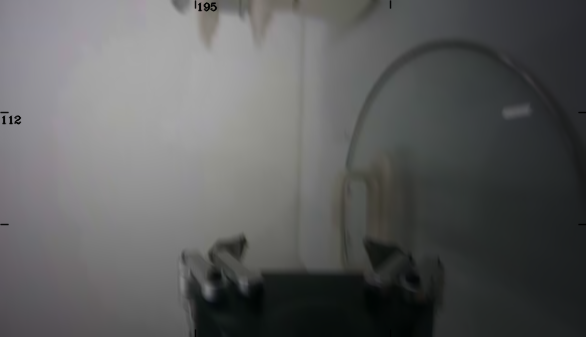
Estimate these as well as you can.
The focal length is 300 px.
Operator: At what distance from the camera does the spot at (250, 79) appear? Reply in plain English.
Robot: 65.6 cm, roughly.
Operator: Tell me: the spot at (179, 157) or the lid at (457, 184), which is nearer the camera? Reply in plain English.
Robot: Should be the lid at (457, 184).
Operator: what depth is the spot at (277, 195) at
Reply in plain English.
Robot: Roughly 68.1 cm.
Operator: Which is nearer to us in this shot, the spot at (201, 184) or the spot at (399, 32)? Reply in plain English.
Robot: the spot at (399, 32)
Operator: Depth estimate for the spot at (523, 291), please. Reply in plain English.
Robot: Approximately 17.3 cm.
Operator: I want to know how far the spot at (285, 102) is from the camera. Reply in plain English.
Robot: It's roughly 67.2 cm from the lens.
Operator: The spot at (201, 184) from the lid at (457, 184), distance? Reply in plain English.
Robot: Roughly 53.5 cm.
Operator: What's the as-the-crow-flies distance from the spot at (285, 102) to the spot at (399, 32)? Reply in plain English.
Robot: They're about 40.2 cm apart.
